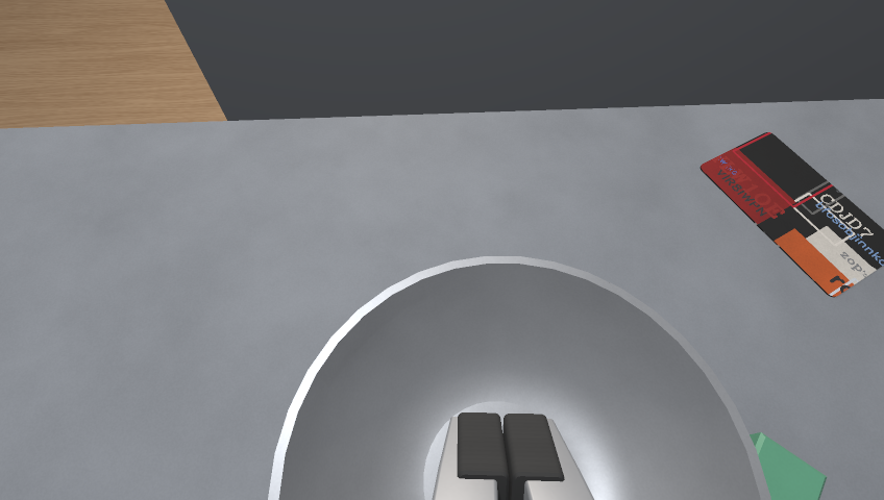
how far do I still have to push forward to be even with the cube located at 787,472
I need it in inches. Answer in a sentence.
The cube located at 787,472 lies ahead of the gripper tips, along the gripper axis, by 1.8 in.
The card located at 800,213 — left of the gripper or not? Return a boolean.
false
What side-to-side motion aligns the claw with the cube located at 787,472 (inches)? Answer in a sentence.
The off-center distance of the cube located at 787,472 from the gripper centerline is 4.0 in right.
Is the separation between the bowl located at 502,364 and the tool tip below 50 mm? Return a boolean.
false
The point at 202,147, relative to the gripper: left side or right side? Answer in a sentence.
Aligning the TCP with the point at 202,147 requires a shift to the left.
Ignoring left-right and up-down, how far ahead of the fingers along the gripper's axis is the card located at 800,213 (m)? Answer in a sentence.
Along where the gripper points, the separation between its tips and the card located at 800,213 is 0.146 m.
